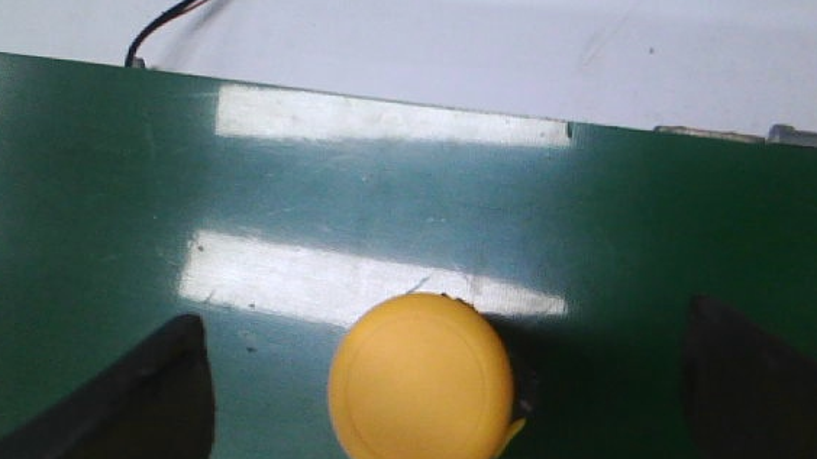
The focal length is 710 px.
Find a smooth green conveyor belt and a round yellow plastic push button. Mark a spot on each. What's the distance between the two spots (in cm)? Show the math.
Smooth green conveyor belt: at (155, 186), depth ≈ 24.4 cm
Round yellow plastic push button: at (422, 390), depth ≈ 13.7 cm
Difference across the image ≈ 10.0 cm
Depth difference = 24.4 − 13.7 = 10.7 cm
Straight-line distance = √(difference across the image² + depth difference²) = √(10.0² + 10.7²) = 14.6 cm
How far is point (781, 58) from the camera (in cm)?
28.9
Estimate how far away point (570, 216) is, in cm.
22.0
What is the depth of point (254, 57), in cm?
32.6
